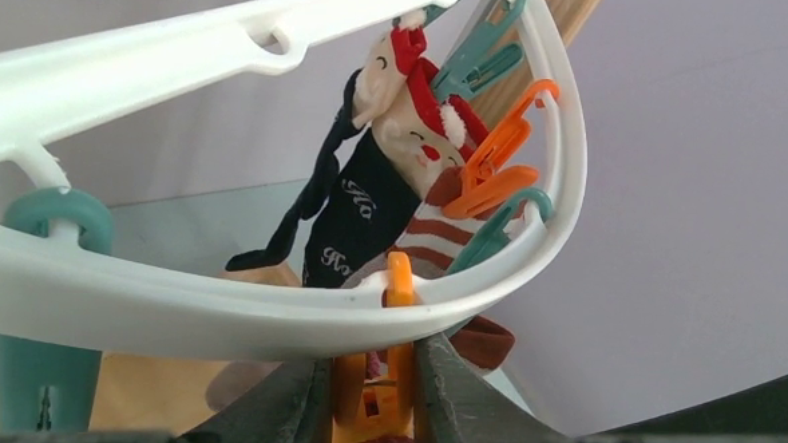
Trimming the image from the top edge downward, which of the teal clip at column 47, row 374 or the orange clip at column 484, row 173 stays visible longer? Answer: The teal clip
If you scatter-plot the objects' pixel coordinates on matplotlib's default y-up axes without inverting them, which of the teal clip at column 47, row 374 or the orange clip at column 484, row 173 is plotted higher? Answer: The teal clip
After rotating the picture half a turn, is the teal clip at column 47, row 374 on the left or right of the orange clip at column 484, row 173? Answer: Right
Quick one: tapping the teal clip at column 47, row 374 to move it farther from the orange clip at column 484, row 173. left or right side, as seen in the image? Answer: Right
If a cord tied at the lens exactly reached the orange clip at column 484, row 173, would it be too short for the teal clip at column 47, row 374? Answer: No
